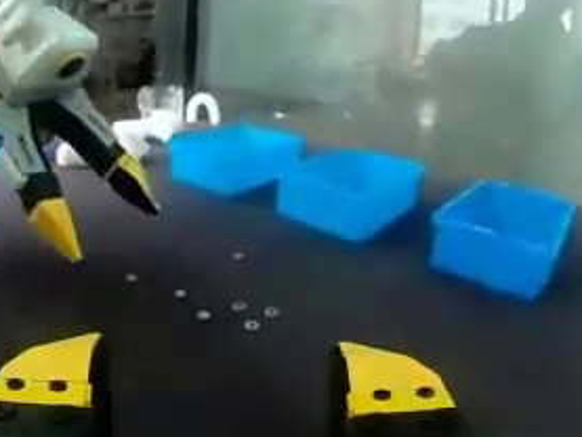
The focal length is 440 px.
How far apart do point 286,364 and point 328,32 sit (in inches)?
25.97

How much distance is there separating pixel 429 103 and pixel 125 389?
24.55 inches

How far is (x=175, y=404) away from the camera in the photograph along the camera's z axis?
226 millimetres

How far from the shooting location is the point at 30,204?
0.269 metres

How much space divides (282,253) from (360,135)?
443 millimetres

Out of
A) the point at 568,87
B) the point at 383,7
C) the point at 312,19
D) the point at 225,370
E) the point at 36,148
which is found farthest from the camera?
the point at 312,19

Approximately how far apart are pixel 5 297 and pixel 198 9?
88.0cm

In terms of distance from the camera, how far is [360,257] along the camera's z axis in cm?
40.8

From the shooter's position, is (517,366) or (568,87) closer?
(517,366)

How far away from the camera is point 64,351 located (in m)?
0.087

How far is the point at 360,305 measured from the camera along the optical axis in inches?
13.16

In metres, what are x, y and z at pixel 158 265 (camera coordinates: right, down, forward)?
(-0.109, 0.042, 0.363)

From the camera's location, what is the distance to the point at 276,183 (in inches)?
22.97

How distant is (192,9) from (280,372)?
93.2 centimetres

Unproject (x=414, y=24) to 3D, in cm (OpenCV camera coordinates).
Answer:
(20.9, -30.3, 65.3)

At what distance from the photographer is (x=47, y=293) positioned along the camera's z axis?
0.300 meters

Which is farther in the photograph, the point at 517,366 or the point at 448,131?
the point at 448,131

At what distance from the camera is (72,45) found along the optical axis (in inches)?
10.47

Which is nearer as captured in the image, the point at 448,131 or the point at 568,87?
the point at 568,87

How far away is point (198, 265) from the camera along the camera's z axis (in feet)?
1.223

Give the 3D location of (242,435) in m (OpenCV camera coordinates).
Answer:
(-0.021, 0.114, 0.212)

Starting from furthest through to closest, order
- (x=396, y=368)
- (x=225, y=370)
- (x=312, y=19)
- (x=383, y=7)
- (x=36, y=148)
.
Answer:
(x=312, y=19) → (x=383, y=7) → (x=36, y=148) → (x=225, y=370) → (x=396, y=368)

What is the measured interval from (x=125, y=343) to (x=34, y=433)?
0.717 feet
